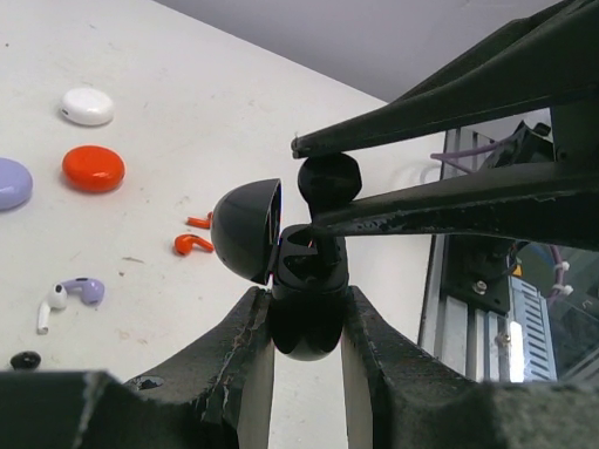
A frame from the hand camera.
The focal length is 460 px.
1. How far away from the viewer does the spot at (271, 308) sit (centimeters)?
12.1 centimeters
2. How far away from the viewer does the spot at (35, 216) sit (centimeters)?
35.6 centimeters
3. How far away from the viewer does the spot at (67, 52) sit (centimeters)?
55.1 centimeters
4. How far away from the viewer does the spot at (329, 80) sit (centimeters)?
72.3 centimeters
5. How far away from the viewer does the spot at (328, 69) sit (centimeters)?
75.9 centimeters
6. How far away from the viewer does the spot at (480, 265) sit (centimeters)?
46.7 centimeters
